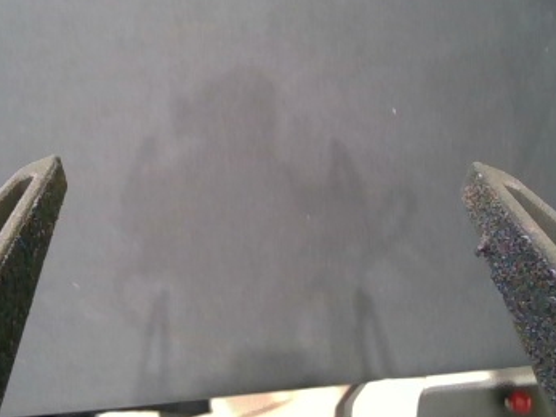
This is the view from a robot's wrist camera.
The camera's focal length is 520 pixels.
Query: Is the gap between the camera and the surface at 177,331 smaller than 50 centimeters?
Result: yes
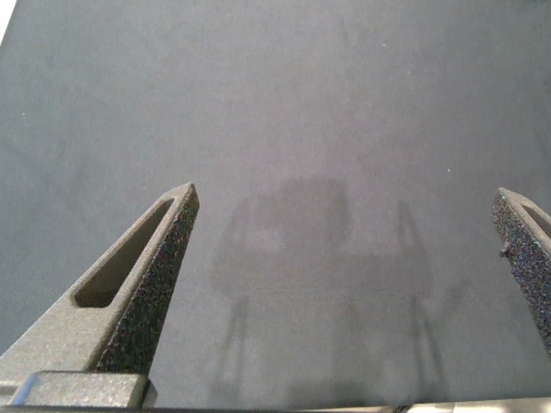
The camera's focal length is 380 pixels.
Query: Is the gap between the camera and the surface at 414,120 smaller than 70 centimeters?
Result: yes
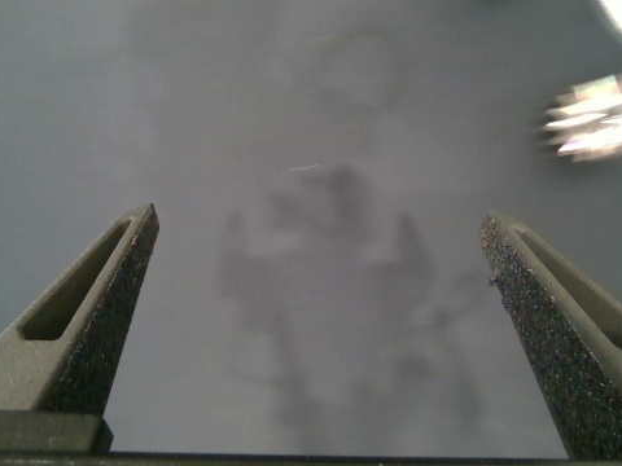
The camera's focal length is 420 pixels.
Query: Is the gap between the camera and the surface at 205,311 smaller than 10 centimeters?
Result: no
